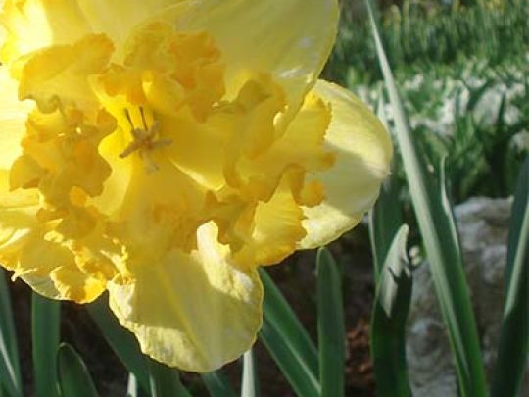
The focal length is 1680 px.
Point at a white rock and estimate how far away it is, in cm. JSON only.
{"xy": [433, 335], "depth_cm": 62.1}
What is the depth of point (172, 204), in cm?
30.3
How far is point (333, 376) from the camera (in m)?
0.387
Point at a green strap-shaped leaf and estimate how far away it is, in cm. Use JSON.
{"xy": [442, 259], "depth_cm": 41.3}
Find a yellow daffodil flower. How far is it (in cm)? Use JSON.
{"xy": [149, 124], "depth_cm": 30.9}
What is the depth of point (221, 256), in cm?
31.6
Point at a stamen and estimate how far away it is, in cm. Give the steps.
Position in the image: (144, 140)
Opposite edges: (139, 105), (150, 173)
Apparent size = √((150 - 139)² + (173 - 105)²) = 69 px
Physical size ≈ 1.2 cm
Distance from the camera = focal length × physical size / apparent size = 1680 × 1.2 / 69 = 29.2 cm
